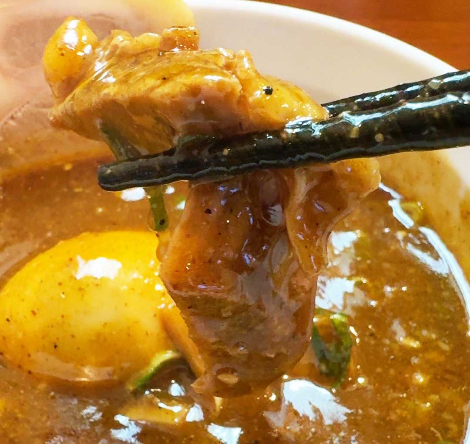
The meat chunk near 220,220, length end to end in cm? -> 7.0cm
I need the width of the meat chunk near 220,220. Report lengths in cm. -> 4.4cm
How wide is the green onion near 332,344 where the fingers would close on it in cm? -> 1.0cm
